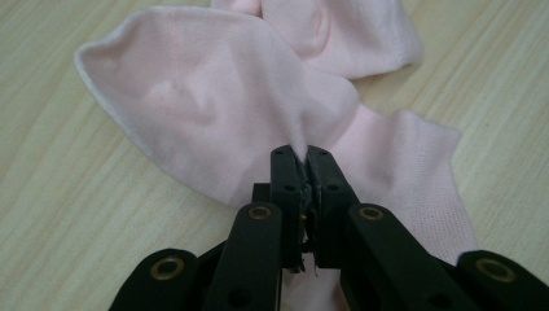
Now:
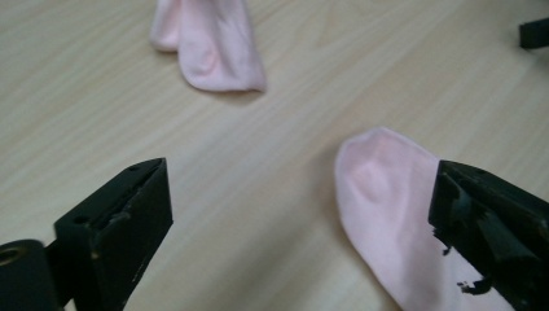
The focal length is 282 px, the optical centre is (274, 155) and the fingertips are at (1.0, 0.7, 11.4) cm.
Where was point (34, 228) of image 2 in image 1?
out of view
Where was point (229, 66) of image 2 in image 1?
[365, 32]
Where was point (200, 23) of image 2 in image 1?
out of view
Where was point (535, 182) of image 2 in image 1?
out of view
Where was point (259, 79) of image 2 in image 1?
[418, 46]
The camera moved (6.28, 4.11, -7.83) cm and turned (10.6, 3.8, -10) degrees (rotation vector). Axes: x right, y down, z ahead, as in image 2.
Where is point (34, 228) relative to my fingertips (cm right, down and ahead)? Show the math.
Match in image 1: out of view, so can't triangulate
Depth by eye ≈ 16.5 cm
Right of the camera ≈ -14.2 cm
Down from the camera ≈ 4.3 cm
From the fingertips = (right, down, depth) − fingertips = (-14.2, 4.3, 16.5) − (1.0, 0.7, 11.4) = (-15.2, 3.6, 5.1) cm
Is that point where the fingertips would close? no
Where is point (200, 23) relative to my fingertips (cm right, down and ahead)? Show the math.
Match in image 1: out of view, so can't triangulate
Depth by eye ≈ 21.5 cm
Right of the camera = (x − centre x) × depth ÷ focal length = (200 − 274) × 21.5 ÷ 282 = -5.6 cm
Down from the camera = (y − centre y) × depth ÷ focal length = (23 − 155) × 21.5 ÷ 282 = -10.1 cm
From the fingertips = (right, down, depth) − fingertips = (-5.6, -10.1, 21.5) − (1.0, 0.7, 11.4) = (-6.6, -10.8, 10.1) cm
Is that point where the fingertips would close? no
